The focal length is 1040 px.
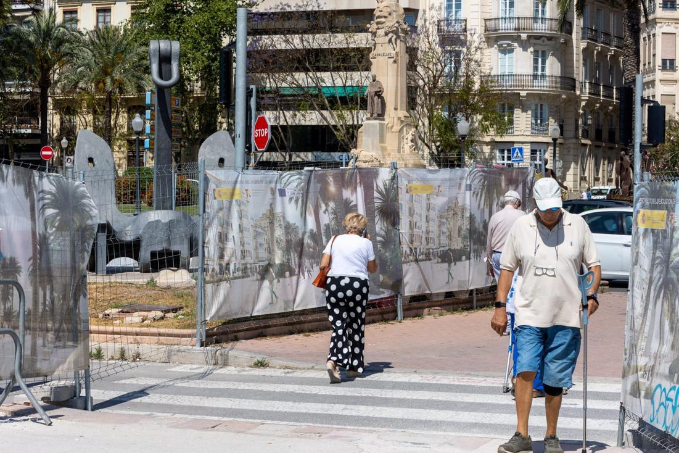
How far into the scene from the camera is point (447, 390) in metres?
10.4

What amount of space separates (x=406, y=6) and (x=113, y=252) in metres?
54.0

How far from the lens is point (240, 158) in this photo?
17.9 metres

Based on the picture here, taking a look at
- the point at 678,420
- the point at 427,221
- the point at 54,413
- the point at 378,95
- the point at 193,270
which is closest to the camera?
the point at 678,420

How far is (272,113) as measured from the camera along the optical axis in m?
65.6

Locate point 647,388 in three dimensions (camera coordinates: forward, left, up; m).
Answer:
(6.97, -2.06, -1.09)

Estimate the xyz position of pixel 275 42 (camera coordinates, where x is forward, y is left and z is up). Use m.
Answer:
(59.40, 3.66, 10.51)

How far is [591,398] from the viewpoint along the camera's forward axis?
32.5 ft

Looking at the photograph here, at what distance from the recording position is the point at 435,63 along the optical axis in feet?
183

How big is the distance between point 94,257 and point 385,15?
1481cm

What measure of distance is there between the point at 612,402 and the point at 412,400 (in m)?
1.86

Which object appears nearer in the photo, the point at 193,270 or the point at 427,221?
the point at 193,270

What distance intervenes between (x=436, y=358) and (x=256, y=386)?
8.53 ft

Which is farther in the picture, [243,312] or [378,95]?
[378,95]

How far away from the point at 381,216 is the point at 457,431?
761 centimetres

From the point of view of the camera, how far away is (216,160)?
2298 centimetres

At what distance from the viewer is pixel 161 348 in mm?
12537

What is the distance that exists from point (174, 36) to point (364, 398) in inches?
2378

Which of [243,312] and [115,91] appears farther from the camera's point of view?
[115,91]

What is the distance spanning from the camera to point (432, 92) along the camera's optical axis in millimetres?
55786

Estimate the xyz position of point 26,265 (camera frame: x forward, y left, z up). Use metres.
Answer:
(8.57, 2.59, -0.32)

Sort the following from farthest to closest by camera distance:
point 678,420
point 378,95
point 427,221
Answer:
point 378,95 → point 427,221 → point 678,420

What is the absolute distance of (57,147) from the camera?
244ft
